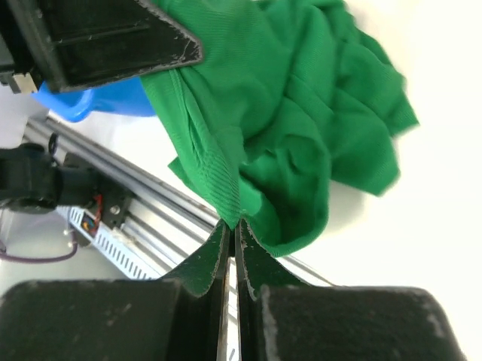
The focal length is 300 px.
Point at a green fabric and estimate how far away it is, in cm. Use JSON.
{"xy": [294, 104], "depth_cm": 24.6}
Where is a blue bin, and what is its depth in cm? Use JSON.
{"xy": [124, 98], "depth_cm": 35.5}
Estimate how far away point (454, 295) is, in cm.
23.4
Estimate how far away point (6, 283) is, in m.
0.659
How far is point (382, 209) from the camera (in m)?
0.265
